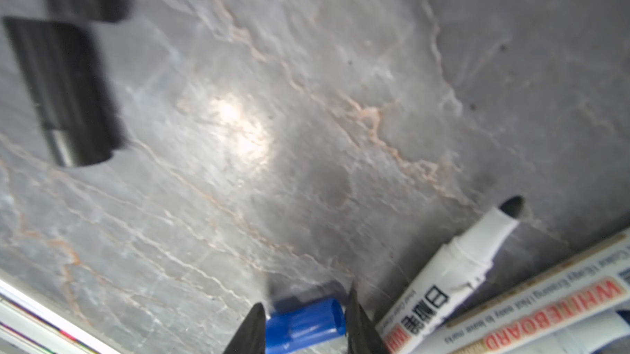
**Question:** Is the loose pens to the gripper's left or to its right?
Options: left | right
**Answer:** right

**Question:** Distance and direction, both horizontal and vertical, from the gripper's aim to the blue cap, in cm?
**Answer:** left 0.1 cm, then down 0.4 cm

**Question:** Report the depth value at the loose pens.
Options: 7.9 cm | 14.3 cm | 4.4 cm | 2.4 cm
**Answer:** 7.9 cm

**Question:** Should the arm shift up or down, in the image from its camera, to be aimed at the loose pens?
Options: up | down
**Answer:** up

